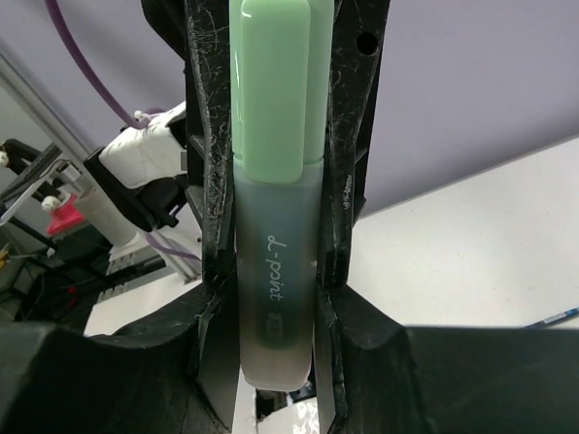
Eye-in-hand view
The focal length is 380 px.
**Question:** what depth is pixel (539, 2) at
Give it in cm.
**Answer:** 64.0

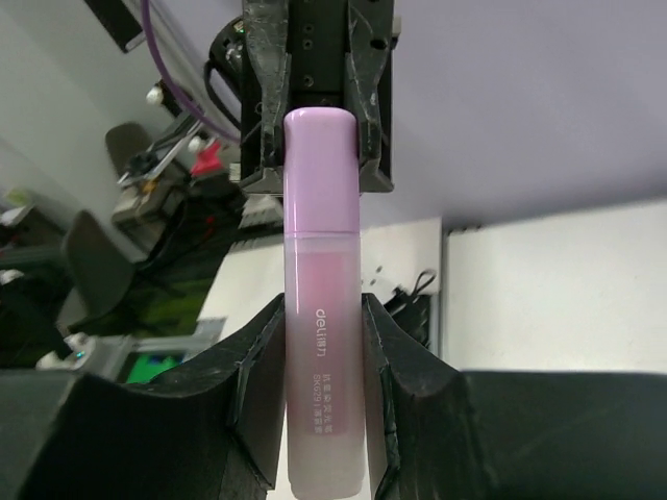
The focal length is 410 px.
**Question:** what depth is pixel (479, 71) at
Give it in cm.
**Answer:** 63.5

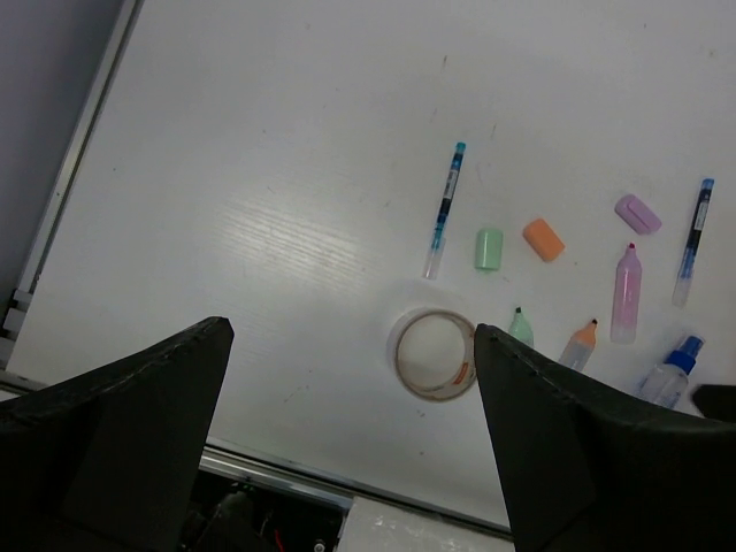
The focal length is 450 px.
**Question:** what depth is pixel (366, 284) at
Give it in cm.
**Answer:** 45.1

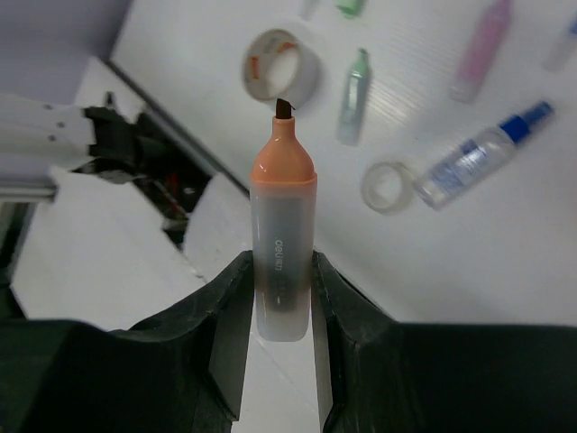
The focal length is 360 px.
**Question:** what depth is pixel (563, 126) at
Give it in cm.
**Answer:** 30.3

